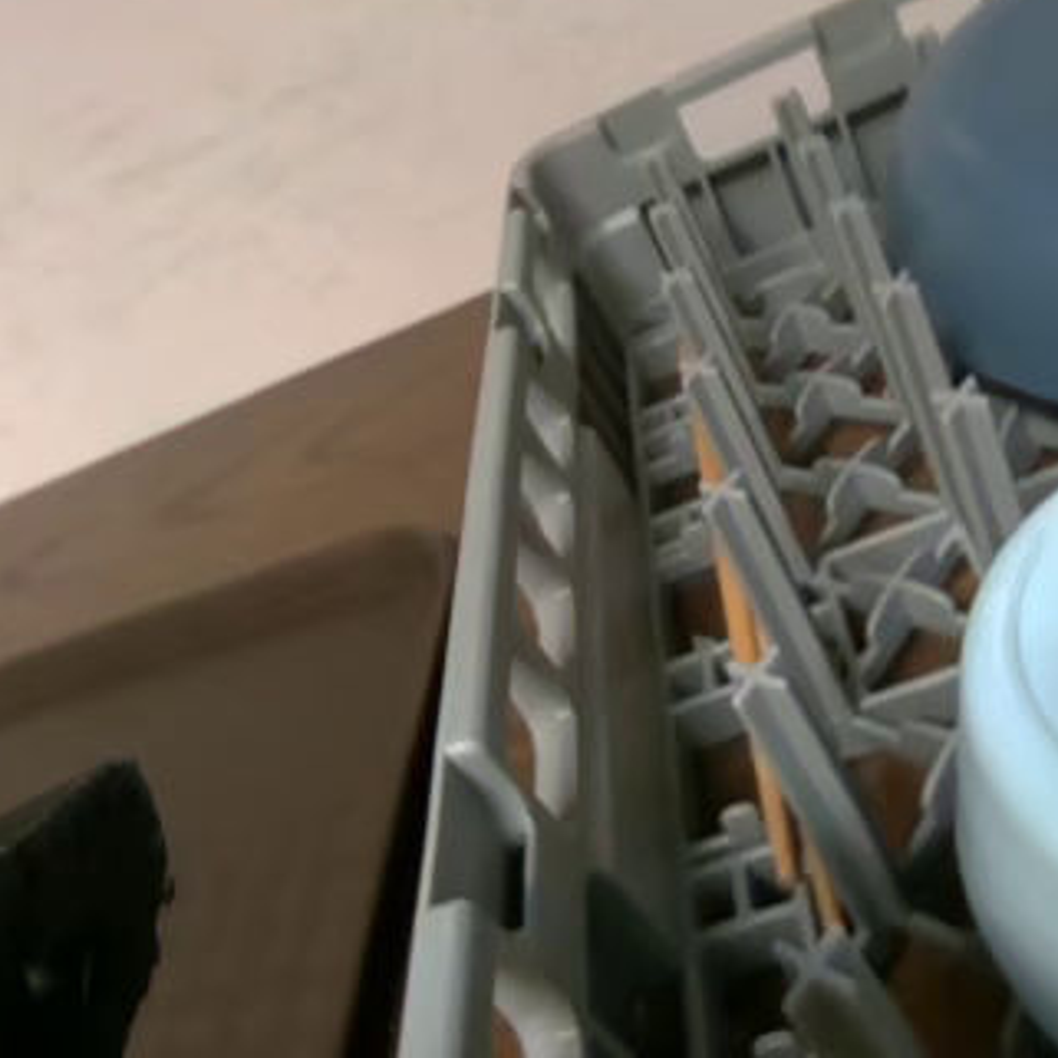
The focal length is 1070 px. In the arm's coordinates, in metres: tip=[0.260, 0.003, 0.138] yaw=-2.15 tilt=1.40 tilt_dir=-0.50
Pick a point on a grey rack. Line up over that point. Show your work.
Grey rack: at (555, 828)
Where the gripper would land: below the picture
Offset right in the picture: about -0.059 m
Offset up in the picture: about 0.068 m
Picture right, in the arm's axes = (cos(yaw), sin(yaw)) = (cos(-2.15), sin(-2.15)) = (-0.547, -0.837)
Picture up, in the arm's axes = (-sin(yaw), cos(yaw)) = (0.837, -0.547)
Move = offset right * picture right + offset up * picture up = -0.059 * (-0.547, -0.837) + 0.068 * (0.837, -0.547) = (0.089, 0.012) m
Goal = tip + move = (0.260, 0.003) + (0.089, 0.012) = (0.349, 0.015) m
Length of the move = sqrt(0.089^2 + 0.012^2) = 0.090 m
Lined up to begin with (within 0.02 m)? 0.090 >= 0.02, so no
